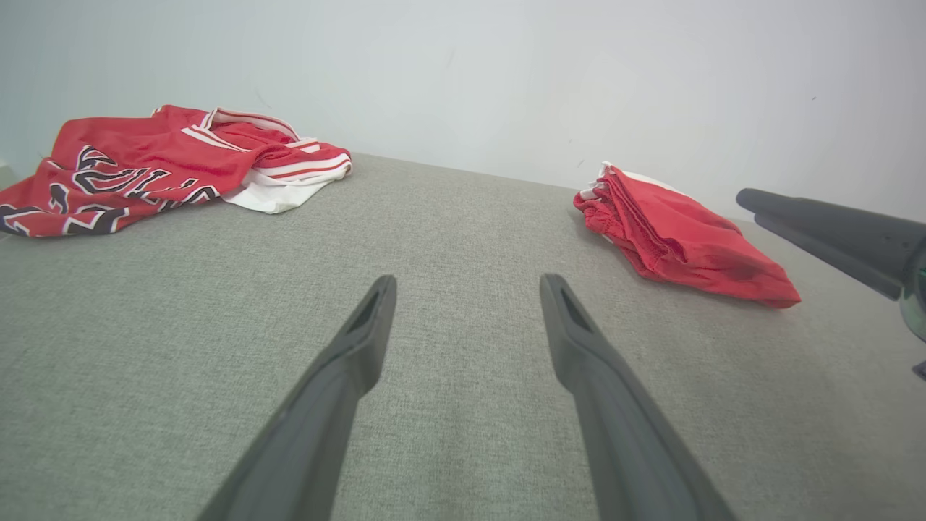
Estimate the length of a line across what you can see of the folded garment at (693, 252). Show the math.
Real span ≈ 21.5 cm
Edge pixels: (585, 189), (787, 307)
Span in the image = √((787 − 585)² + (307 − 189)²) = 234 px
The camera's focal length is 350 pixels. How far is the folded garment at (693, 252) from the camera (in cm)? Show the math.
Depth = focal length × real span / span in the image = 350 × 21.5 / 234 = 32.2 cm
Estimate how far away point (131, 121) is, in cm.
36.1
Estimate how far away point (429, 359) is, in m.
0.221
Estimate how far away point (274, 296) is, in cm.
23.9
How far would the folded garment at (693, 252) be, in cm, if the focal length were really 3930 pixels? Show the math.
Depth = focal length × real span / span in the image = 3930 × 21.5 / 234 = 361.1 cm
